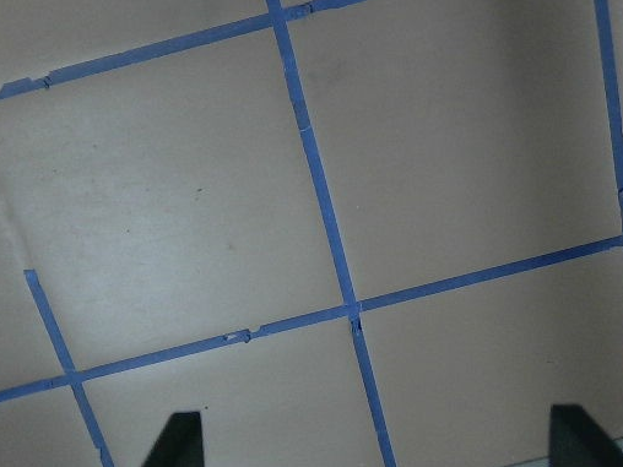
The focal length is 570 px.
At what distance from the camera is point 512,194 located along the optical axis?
0.459 metres

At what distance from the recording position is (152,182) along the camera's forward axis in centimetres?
45.5

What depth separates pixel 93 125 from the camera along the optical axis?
44.2cm

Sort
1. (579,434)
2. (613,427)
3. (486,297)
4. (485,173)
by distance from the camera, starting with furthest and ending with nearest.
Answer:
(613,427)
(486,297)
(485,173)
(579,434)

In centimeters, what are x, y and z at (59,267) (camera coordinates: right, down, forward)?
(-20.6, 2.8, 47.5)

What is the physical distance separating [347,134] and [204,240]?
0.145 metres

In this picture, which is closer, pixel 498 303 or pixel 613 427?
pixel 498 303

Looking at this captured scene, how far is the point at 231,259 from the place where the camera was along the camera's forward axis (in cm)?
47.3

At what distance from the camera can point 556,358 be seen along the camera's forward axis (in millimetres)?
500

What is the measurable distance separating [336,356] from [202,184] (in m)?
0.186

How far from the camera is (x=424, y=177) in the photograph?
1.491 ft

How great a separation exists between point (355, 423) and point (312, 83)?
300mm

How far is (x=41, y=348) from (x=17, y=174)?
0.150 m

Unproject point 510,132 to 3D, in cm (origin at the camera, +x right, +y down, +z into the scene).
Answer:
(15.8, -8.0, 44.5)

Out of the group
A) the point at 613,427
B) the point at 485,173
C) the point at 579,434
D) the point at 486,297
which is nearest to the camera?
the point at 579,434

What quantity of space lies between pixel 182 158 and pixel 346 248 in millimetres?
150

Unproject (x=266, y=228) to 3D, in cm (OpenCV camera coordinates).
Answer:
(-3.6, -0.4, 46.6)

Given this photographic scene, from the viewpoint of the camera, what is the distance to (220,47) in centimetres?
42.6

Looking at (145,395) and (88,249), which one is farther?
(145,395)

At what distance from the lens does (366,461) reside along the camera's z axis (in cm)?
52.9

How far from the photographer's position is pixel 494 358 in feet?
1.640

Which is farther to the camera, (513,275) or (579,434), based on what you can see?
(513,275)

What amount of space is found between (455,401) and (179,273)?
26.7 centimetres
